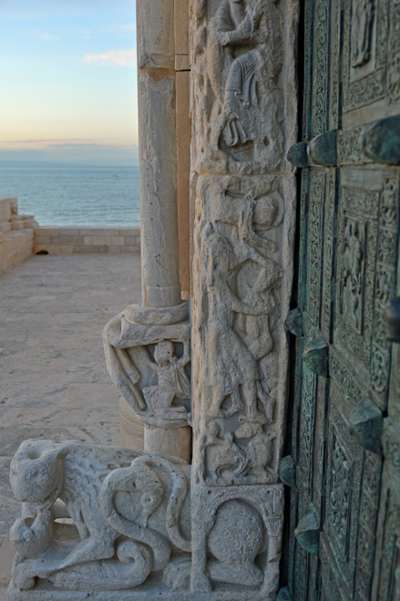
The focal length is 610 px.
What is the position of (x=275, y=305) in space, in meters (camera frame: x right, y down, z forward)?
(0.27, 0.02, 2.18)

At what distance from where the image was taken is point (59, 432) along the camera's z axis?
14.6 feet

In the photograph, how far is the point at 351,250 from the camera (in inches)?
62.1

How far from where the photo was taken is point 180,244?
319cm

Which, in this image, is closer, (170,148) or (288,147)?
(288,147)

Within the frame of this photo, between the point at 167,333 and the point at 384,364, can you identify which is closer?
the point at 384,364

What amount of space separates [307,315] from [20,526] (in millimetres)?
1417

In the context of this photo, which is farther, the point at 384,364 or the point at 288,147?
the point at 288,147

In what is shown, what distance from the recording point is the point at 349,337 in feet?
5.41

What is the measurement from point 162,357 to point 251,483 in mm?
789

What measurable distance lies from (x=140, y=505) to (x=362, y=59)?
1.79m

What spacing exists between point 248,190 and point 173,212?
3.05 ft

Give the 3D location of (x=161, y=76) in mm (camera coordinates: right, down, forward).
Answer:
(-177, -1038, 2823)

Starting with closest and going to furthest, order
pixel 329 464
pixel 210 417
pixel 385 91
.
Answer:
pixel 385 91
pixel 329 464
pixel 210 417

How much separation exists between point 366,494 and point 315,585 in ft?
2.32

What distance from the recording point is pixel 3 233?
37.6 feet

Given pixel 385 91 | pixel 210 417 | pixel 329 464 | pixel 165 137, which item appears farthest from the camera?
pixel 165 137

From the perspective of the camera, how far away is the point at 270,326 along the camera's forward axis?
221cm

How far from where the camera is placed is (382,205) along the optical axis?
1353 mm

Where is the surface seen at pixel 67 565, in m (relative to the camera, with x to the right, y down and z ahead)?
(-0.52, 1.05, 2.40)

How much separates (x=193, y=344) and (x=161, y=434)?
903 millimetres

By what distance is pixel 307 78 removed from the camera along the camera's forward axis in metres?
1.98

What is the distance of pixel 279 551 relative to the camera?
240 centimetres
